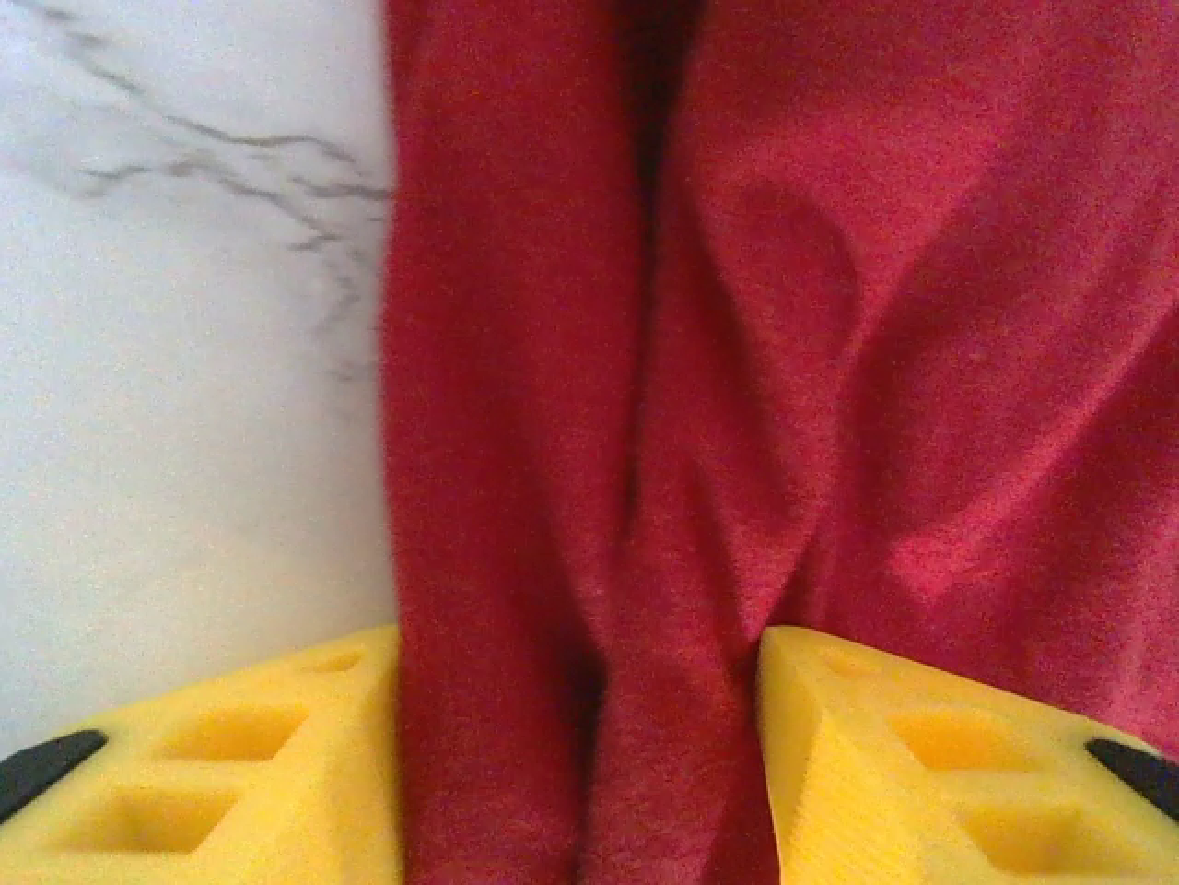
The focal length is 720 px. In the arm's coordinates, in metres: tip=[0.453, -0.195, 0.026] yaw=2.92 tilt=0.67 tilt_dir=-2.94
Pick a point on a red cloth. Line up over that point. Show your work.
Red cloth: pixel (844, 386)
Spot straight below the gripper: (594, 664)
Offset right in the picture ≈ 0.035 m
Offset up in the picture ≈ 0.035 m
Picture right, in the arm's axes = (cos(yaw), sin(yaw)) = (cos(2.92), sin(2.92)) = (-0.976, 0.220)
Picture up, in the arm's axes = (-sin(yaw), cos(yaw)) = (-0.220, -0.976)
Move = offset right × picture right + offset up × picture up = 0.035 × (-0.976, 0.220) + 0.035 × (-0.220, -0.976) = (-0.042, -0.026) m
New position = tip + move = (0.453, -0.195) + (-0.042, -0.026) = (0.411, -0.221) m
Distance to move = √((-0.042)² + (-0.026)²) = 0.049 m
Already lined up (within 0.02 m)? 0.049 ≥ 0.02, so no
